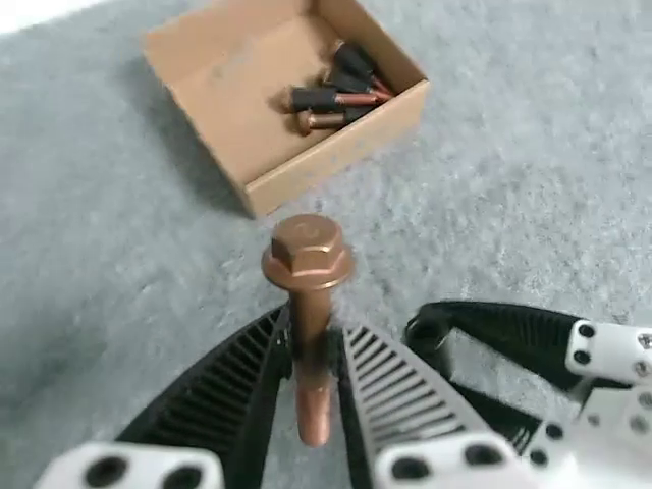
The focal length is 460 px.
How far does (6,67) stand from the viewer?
38.3 cm

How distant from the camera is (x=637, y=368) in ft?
0.496

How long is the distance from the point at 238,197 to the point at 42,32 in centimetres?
23.8

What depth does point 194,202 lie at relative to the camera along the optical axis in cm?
33.9

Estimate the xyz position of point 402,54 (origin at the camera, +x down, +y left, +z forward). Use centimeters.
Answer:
(-13.2, -5.4, 32.1)

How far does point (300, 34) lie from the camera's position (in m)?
0.386

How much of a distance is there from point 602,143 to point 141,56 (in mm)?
373

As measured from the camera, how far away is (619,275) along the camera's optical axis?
316 mm

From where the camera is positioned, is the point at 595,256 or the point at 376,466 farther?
the point at 595,256

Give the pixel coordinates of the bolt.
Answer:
[310, 295]

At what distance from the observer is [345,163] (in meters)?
0.338

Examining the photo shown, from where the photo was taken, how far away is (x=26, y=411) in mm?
293

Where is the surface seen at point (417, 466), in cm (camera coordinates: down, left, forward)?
(3.6, -1.5, 7.5)

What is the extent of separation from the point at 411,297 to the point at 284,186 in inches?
4.51

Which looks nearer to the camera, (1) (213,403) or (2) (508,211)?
(1) (213,403)

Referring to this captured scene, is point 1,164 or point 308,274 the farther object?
point 1,164

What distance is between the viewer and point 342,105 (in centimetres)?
34.4

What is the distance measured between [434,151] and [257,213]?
0.142 meters
